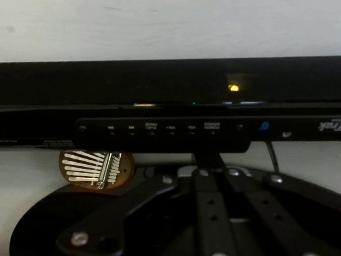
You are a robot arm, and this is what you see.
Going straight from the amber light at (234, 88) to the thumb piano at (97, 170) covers 13.8 centimeters.
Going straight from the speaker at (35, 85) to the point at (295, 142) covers 23.1 centimeters.
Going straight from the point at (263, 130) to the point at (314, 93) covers 4.2 centimeters.
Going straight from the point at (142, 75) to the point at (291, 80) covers 10.3 centimeters.
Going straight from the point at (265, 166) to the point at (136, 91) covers 15.7 centimeters.
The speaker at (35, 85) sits 18.3 centimeters from the camera.
